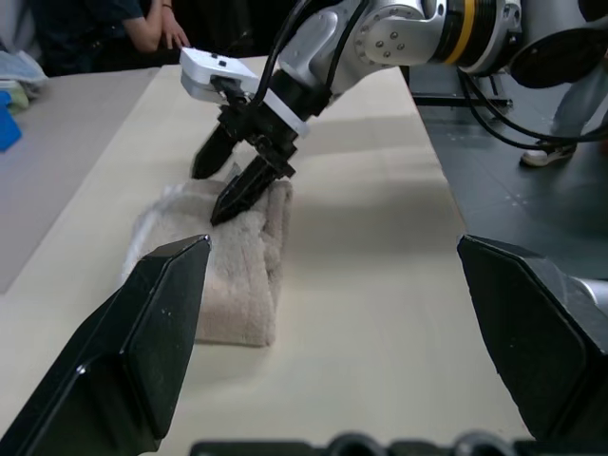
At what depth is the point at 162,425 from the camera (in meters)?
0.070

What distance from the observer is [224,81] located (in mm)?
304

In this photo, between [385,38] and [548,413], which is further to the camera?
[385,38]

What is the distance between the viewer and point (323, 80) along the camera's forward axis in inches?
11.95

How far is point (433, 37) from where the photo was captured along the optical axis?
0.281m

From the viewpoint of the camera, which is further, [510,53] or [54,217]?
[54,217]

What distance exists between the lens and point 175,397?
0.075m

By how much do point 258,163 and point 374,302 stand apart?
0.139 metres

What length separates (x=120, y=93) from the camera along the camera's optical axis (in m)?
0.597

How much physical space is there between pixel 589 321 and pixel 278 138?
262 millimetres

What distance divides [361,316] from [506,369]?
19.2cm

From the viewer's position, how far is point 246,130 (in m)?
0.299

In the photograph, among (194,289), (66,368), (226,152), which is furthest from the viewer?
(226,152)

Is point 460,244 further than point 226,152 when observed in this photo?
No

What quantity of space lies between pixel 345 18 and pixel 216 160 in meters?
0.162

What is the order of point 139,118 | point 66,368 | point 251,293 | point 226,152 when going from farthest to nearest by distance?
point 139,118 > point 226,152 > point 251,293 > point 66,368

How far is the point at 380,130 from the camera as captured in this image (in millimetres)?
445

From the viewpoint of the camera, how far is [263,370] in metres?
0.244

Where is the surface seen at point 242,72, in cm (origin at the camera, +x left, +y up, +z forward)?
(5.1, 13.3, 31.3)

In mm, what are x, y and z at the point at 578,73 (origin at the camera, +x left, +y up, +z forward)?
(-222, 127, 298)

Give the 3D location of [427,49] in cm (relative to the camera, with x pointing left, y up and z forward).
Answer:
(-9.6, 14.0, 28.8)

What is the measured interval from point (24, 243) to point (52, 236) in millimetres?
27
